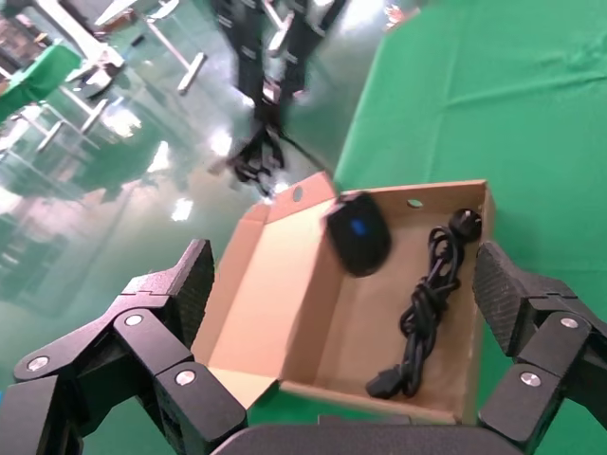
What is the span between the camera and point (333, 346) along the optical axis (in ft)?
1.60

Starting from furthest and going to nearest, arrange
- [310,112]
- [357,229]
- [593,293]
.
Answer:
1. [310,112]
2. [357,229]
3. [593,293]

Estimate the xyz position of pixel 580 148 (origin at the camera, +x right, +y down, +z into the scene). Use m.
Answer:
(0.316, -0.091, 0.456)

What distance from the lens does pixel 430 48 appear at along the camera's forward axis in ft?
2.32

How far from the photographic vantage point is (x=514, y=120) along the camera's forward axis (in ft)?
1.73

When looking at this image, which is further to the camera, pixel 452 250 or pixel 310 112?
pixel 310 112

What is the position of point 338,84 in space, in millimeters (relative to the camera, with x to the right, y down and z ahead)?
(220, -896, 2591)

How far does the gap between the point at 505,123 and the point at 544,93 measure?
6.3 cm

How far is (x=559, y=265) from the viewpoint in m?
0.40

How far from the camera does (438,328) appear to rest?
428mm

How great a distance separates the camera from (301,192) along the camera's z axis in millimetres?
626

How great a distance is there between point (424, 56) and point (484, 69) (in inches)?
5.00

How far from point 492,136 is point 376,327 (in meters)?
0.29

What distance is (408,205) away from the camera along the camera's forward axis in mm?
516

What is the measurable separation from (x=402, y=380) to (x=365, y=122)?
1.448 ft

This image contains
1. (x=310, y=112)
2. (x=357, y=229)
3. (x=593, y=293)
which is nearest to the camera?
(x=593, y=293)

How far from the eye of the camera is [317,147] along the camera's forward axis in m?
2.35

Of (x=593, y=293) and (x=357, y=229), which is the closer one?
(x=593, y=293)

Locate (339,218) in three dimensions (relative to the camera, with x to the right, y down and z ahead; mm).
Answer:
(43, -11, 493)

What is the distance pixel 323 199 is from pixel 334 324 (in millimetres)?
181

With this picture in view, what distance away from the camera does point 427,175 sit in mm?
558

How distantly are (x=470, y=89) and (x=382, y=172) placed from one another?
0.592 feet

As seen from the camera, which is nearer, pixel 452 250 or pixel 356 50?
pixel 452 250
